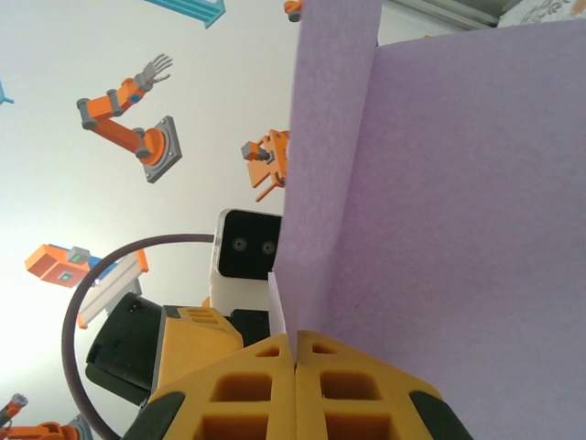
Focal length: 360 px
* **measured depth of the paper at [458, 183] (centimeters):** 16.1
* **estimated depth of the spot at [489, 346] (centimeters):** 15.4
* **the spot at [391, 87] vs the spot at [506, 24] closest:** spot at [391, 87]
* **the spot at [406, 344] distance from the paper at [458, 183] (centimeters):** 7.4
